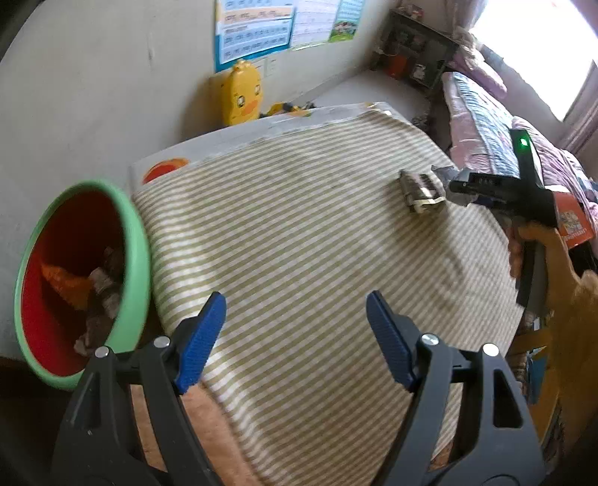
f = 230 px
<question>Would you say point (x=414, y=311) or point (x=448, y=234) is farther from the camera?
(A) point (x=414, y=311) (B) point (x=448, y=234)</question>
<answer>B</answer>
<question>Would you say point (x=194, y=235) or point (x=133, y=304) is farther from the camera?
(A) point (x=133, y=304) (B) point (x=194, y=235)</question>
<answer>B</answer>
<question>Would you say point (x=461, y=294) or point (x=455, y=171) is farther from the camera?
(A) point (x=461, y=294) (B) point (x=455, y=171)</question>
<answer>B</answer>
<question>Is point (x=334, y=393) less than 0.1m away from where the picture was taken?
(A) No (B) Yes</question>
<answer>A</answer>
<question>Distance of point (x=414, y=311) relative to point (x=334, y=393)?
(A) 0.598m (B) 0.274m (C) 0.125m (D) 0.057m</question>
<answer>C</answer>
